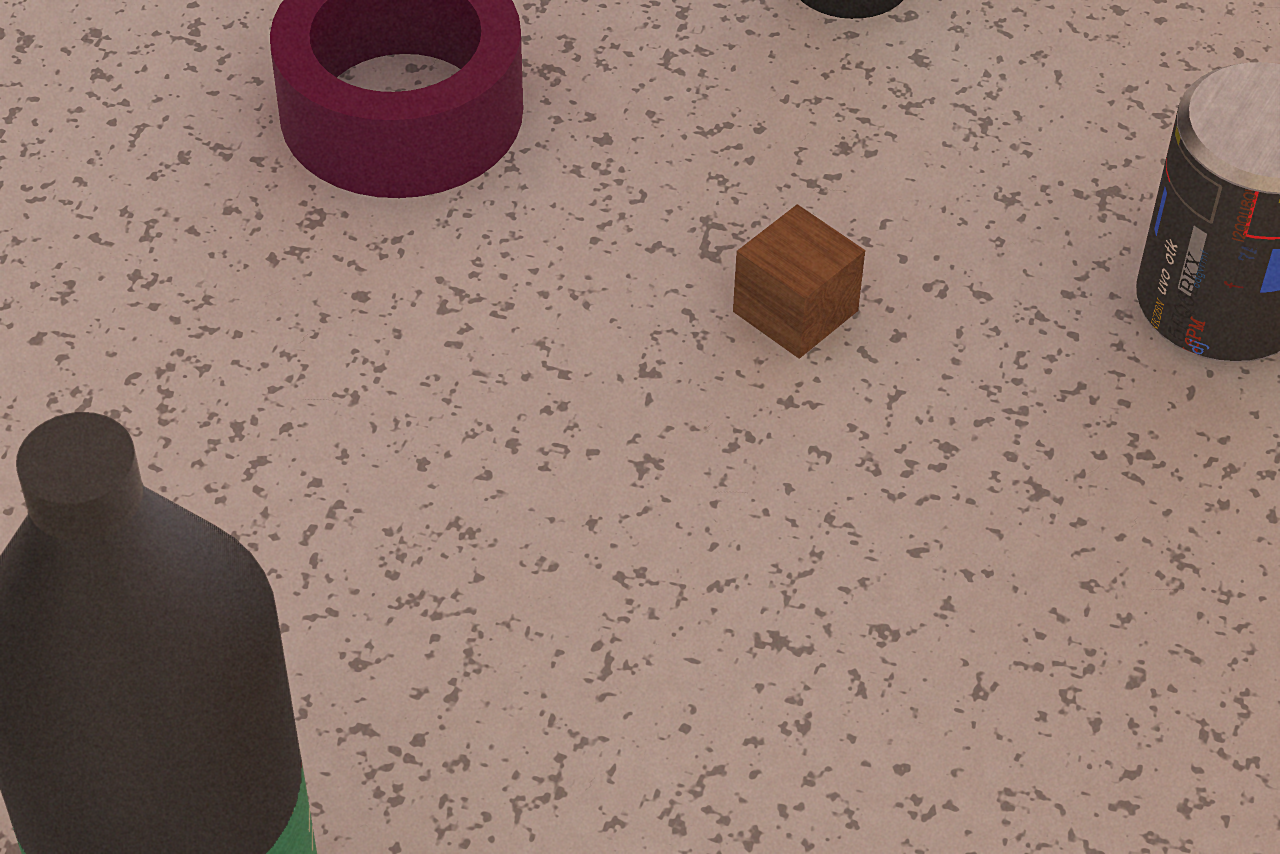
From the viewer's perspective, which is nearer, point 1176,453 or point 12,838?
point 12,838

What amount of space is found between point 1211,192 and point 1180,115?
3.5 centimetres

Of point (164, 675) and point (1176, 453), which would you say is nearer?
point (164, 675)

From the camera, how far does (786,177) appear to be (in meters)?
1.165

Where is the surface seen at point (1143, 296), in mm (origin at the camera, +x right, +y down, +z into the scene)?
(214, -56, 1106)

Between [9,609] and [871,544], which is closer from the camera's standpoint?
[9,609]

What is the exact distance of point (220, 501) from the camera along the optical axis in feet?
3.431

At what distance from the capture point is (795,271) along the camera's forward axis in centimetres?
107.7

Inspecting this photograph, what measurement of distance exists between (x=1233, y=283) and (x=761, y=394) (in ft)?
0.650

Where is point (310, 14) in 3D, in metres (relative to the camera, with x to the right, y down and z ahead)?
(-0.147, -0.184, 1.158)

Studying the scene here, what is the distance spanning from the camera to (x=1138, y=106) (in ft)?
3.928

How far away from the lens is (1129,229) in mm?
1148

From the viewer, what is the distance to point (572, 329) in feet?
3.630

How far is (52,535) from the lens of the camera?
26.25 inches

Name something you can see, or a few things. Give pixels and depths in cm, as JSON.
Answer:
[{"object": "cube", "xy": [798, 280], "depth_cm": 107.4}]

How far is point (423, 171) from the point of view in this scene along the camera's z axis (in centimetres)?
114.3

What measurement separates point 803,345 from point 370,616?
0.220m

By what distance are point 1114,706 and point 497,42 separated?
1.316ft
